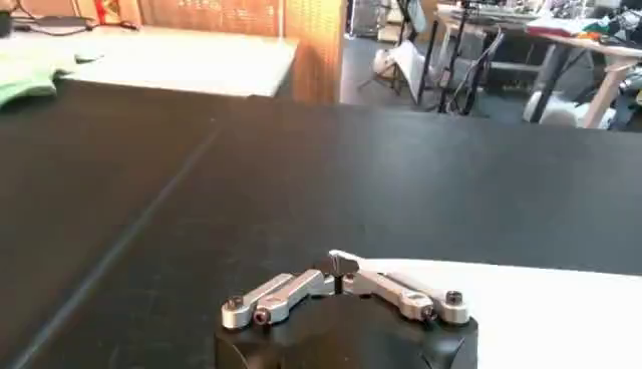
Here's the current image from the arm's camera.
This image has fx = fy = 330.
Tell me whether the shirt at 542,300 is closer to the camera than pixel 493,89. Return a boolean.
true
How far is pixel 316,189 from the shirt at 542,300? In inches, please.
around 8.2 inches
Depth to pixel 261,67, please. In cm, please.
around 72.2 centimetres
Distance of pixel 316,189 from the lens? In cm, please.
around 34.0 centimetres
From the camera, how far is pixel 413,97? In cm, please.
around 326.2 centimetres
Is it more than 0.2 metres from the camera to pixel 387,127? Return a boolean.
true
